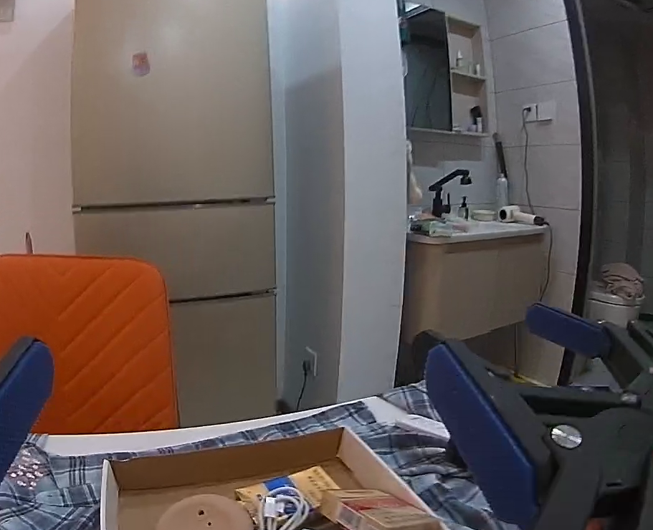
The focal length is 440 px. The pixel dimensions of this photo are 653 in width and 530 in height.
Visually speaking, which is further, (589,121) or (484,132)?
(484,132)

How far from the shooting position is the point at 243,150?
1085mm

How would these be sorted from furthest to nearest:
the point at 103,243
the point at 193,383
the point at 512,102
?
1. the point at 512,102
2. the point at 193,383
3. the point at 103,243

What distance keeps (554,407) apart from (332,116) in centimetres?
131.2

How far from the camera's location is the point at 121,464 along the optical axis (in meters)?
0.34

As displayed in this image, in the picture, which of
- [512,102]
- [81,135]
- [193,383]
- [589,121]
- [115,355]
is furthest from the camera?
[512,102]

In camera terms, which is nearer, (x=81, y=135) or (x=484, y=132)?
(x=81, y=135)

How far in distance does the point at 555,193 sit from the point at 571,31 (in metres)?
0.78

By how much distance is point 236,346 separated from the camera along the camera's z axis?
1.17 m

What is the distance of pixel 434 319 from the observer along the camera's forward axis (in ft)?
5.16

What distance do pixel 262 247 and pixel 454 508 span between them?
2.942ft

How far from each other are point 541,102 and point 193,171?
5.775ft

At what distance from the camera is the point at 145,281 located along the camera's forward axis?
61.5 cm

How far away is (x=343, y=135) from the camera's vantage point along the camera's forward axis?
1.31 metres

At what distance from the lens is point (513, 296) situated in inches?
70.74

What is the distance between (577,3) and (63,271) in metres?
2.36

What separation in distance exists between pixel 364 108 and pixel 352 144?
0.12 m

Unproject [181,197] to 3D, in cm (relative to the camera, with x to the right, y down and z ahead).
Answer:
(-35.4, -16.5, 103.0)

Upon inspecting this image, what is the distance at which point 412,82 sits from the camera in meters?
1.85

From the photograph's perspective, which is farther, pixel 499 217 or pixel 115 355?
pixel 499 217

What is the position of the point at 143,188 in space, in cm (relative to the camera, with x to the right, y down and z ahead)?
(-43.9, -18.2, 98.2)

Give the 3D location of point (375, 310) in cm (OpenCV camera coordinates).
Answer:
(16.6, 15.1, 145.8)

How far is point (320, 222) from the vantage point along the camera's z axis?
1.48m
